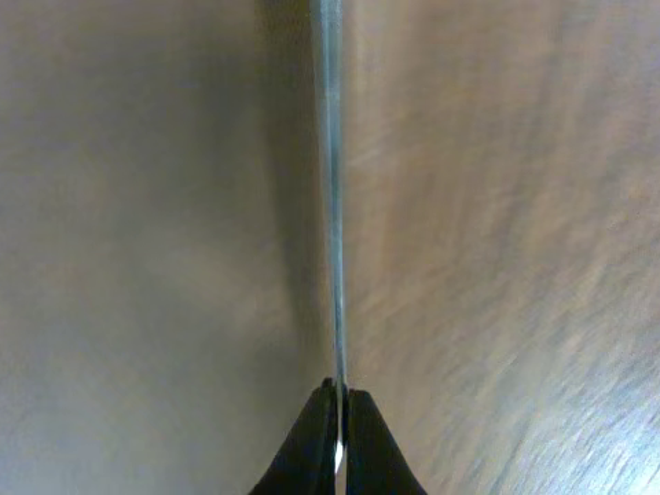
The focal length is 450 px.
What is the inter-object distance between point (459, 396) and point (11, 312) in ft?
0.419

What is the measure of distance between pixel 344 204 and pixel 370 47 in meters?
0.028

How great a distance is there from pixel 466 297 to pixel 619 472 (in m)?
0.054

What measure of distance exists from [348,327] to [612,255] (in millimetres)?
53

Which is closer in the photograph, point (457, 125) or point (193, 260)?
point (457, 125)

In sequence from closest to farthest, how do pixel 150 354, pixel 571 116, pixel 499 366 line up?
1. pixel 571 116
2. pixel 499 366
3. pixel 150 354

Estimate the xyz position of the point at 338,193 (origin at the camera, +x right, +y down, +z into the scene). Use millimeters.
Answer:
(2, -10, 86)

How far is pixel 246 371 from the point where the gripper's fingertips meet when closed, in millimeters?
30

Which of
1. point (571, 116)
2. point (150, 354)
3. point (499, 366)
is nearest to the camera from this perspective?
point (571, 116)

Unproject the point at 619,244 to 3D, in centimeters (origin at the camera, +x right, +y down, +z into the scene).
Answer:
(4.9, -0.1, 7.5)

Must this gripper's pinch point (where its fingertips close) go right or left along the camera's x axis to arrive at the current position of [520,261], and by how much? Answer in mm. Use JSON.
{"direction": "right", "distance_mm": 33}

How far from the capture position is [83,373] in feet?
0.443

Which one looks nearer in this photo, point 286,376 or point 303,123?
point 303,123

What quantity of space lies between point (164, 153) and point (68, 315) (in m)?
0.063

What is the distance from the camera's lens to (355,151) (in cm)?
8.1

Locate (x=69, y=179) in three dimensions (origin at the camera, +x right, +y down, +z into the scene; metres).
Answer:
(-0.060, -0.016, 0.103)

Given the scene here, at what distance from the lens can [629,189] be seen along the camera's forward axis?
0.232ft

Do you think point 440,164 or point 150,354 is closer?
point 440,164

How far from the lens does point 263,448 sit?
4.98 inches

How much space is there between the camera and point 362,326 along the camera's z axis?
98mm

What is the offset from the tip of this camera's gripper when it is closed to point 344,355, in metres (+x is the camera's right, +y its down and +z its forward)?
(0.002, -0.010, 0.008)

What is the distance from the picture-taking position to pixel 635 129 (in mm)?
67

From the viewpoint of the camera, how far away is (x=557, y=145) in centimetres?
7.1

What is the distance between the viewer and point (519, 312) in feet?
0.282

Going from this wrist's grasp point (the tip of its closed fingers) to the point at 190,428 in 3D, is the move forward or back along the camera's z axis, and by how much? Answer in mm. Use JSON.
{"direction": "forward", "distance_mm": 37}

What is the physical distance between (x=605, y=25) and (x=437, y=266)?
47 mm

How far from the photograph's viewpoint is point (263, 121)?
84mm
